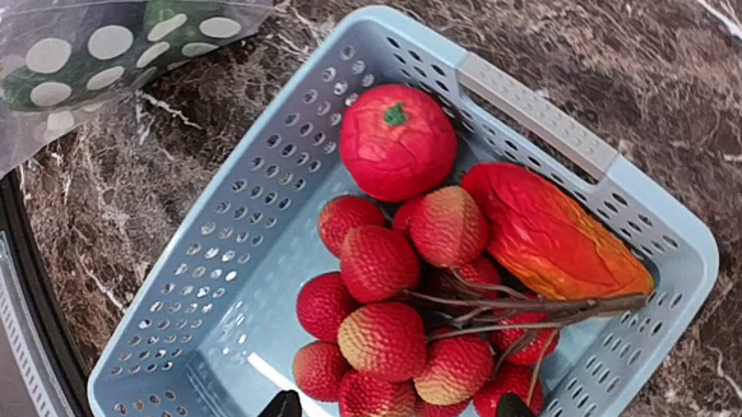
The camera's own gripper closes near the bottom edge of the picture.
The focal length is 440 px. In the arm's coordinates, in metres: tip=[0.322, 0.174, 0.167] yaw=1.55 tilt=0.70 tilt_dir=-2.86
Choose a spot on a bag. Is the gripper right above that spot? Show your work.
Bag: at (109, 5)
Spot straight below the gripper: (450, 355)
Error right in the picture ≈ -0.179 m
Error up in the picture ≈ 0.179 m
Picture right, in the arm's axes = (cos(yaw), sin(yaw)) = (cos(1.55), sin(1.55)) = (0.021, 1.000)
Picture up, in the arm's axes = (-sin(yaw), cos(yaw)) = (-1.000, 0.021)
Move = error right × picture right + error up × picture up = -0.179 × (0.021, 1.000) + 0.179 × (-1.000, 0.021) = (-0.183, -0.175) m
Goal = tip + move = (0.322, 0.174) + (-0.183, -0.175) = (0.139, -0.001) m
Distance to move = √((-0.183)² + (-0.175)²) = 0.253 m
Lined up (within 0.02 m)? 0.253 ≥ 0.02, so no
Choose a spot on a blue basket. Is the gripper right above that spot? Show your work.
Blue basket: at (199, 353)
Spot straight below the gripper: (450, 355)
Error right in the picture ≈ -0.189 m
Error up in the picture ≈ -0.023 m
Picture right, in the arm's axes = (cos(yaw), sin(yaw)) = (cos(1.55), sin(1.55)) = (0.021, 1.000)
Picture up, in the arm's axes = (-sin(yaw), cos(yaw)) = (-1.000, 0.021)
Move = error right × picture right + error up × picture up = -0.189 × (0.021, 1.000) + (-0.023) × (-1.000, 0.021) = (0.019, -0.189) m
Goal = tip + move = (0.322, 0.174) + (0.019, -0.189) = (0.341, -0.015) m
Distance to move = √(0.019² + (-0.189)²) = 0.190 m
Lined up (within 0.02 m)? 0.190 ≥ 0.02, so no
